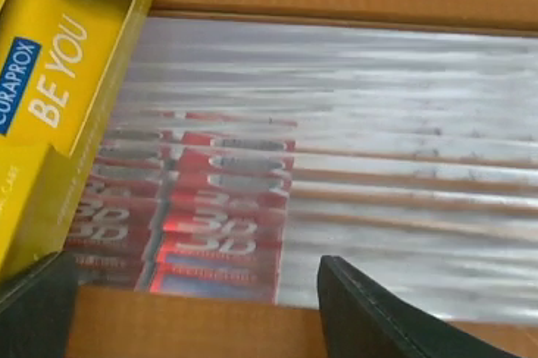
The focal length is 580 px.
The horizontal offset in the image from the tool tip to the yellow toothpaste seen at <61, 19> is 37 mm left.
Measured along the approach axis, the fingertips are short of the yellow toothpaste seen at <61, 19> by 62 mm.
